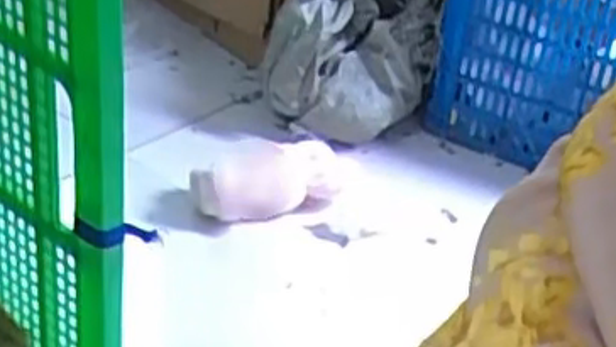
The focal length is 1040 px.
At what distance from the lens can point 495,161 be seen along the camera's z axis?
5.562 ft

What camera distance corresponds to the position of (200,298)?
1.462m

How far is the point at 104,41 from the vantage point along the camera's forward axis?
33.02 inches

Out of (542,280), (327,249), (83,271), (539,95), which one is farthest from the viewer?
(539,95)

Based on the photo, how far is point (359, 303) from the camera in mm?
1480

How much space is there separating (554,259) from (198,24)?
1667 mm

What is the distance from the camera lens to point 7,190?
1.012 metres

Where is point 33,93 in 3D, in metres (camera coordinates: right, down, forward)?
(-0.240, -0.070, 0.916)

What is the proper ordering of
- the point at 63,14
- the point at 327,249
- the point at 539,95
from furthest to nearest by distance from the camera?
the point at 539,95
the point at 327,249
the point at 63,14

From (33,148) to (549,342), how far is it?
0.720m

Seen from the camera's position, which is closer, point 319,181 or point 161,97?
point 319,181

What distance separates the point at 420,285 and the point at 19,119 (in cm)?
72.7

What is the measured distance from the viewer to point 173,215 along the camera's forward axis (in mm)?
1454

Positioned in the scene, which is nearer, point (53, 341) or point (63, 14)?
point (63, 14)

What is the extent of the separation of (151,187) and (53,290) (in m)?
0.508

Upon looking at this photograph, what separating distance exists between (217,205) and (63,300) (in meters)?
0.474

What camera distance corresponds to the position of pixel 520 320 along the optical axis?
31.6cm

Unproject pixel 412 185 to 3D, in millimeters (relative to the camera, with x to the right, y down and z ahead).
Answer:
(162, 18, 1617)

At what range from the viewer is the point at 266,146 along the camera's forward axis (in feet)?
5.154

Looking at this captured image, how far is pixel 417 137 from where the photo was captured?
5.579 feet

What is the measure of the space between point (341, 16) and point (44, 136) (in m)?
0.781

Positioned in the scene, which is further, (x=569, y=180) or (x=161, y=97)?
(x=161, y=97)

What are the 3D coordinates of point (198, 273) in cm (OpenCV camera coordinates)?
(-15.1, 13.9, 145.7)
